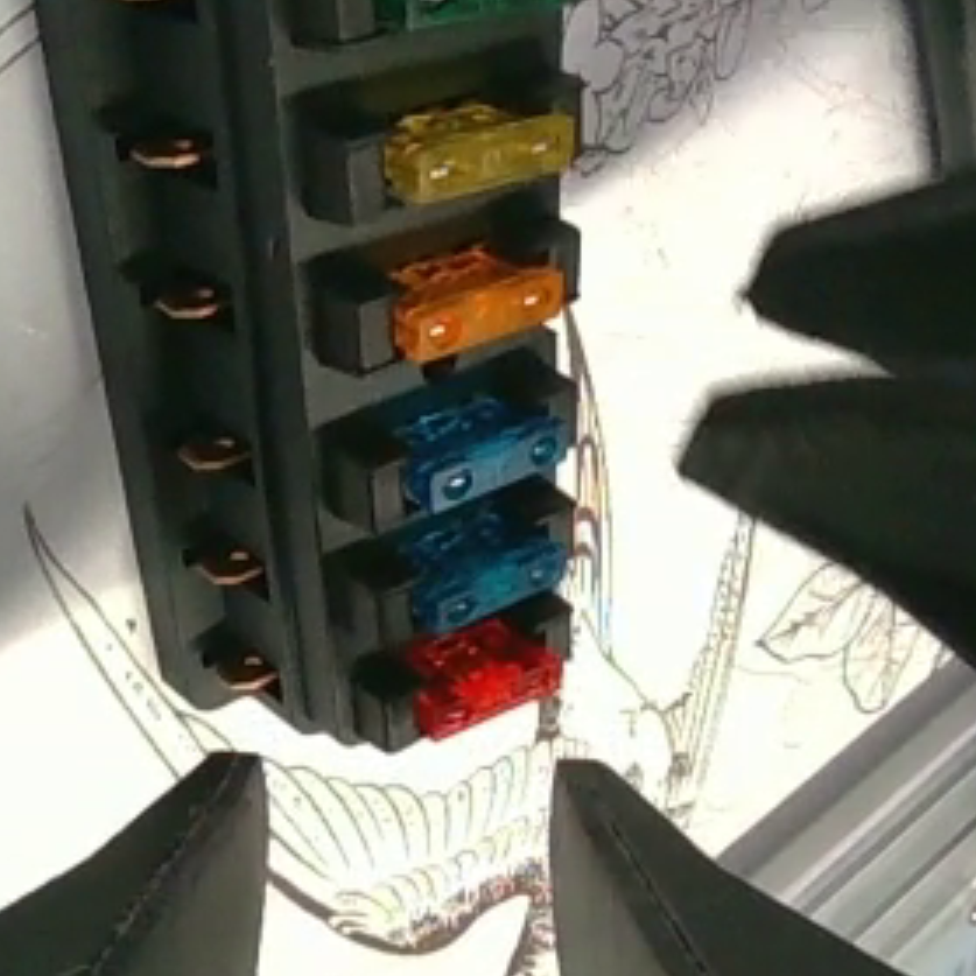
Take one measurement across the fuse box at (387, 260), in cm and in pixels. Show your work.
Actual size ≈ 5.1 cm
Opposite edges: (82, 260), (578, 260)
Apparent size = 578 − 82 = 496 px
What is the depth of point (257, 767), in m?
0.151
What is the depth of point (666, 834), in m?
0.116
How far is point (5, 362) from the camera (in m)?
0.144
